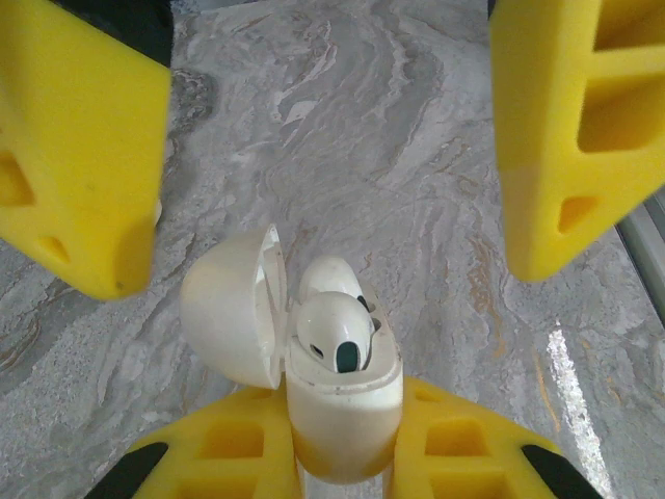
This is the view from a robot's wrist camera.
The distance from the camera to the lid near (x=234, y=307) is 0.059 metres.
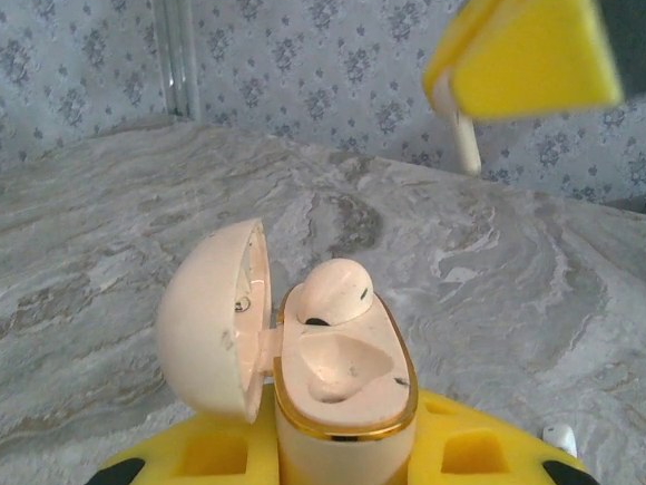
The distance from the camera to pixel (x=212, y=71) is 0.717 metres.
